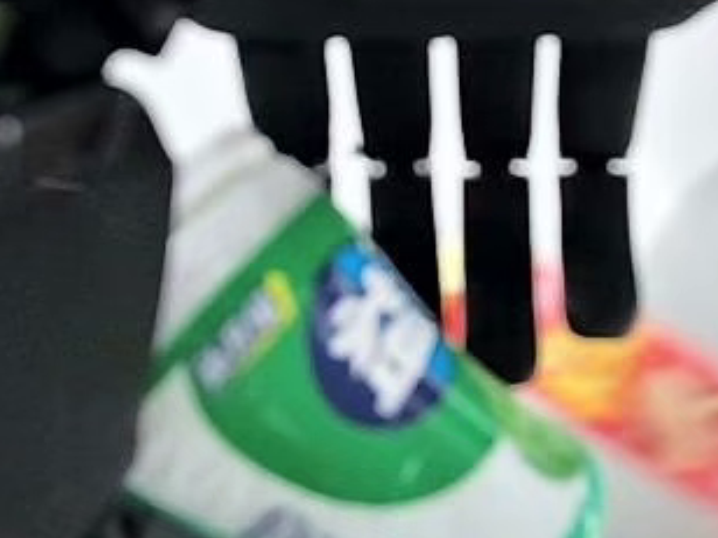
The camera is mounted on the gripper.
How far is the spot at 124,12 from where the picture was taken? A rough figure will do. Answer in a sentence.
Answer:
The spot at 124,12 appears at a camera distance of 63 mm.
distance from camera to the spot at 460,98? A rough figure will do. Answer in a sentence.
Answer:
The depth of the spot at 460,98 is 119 mm.
From this vantage point, how far off is the spot at 278,119? A rough figure will do. Answer in a sentence.
Answer:
The spot at 278,119 lies at roughly 126 mm from the camera.
From this vantage point, how far off is the spot at 518,220? A rough figure will do. Answer in a sentence.
Answer:
The distance between the camera and the spot at 518,220 comes out to 129 mm.
What distance separates the spot at 182,432 from the camera? A rough figure will do. Answer in a sentence.
Answer:
The spot at 182,432 appears at a camera distance of 86 mm.
Which lies at the greater depth: the spot at 355,425 or the spot at 476,301? Answer in a sentence.
Answer:
Comparing the spot at 355,425 with the spot at 476,301, the object at greater depth is the spot at 476,301.
What is the Euclidean distance between the spot at 355,425 and the spot at 182,432? A rough figure will do. Answer in a sentence.
Answer:
From the spot at 355,425 to the spot at 182,432 it is 20 mm.
How far do you reckon the spot at 476,301 is from the spot at 124,12? A rough figure will do. Answer in a sentence.
Answer:
Measured point to point, the spot at 476,301 and the spot at 124,12 are 84 mm apart.
